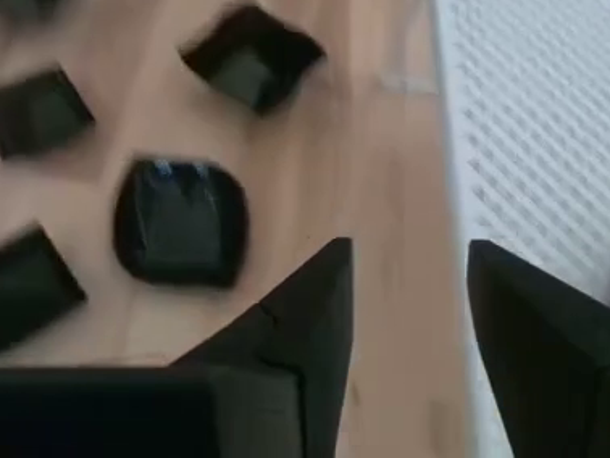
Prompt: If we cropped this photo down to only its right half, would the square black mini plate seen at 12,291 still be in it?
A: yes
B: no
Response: B

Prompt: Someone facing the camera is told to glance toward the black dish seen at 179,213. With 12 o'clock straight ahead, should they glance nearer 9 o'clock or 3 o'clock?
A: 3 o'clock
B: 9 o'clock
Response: A

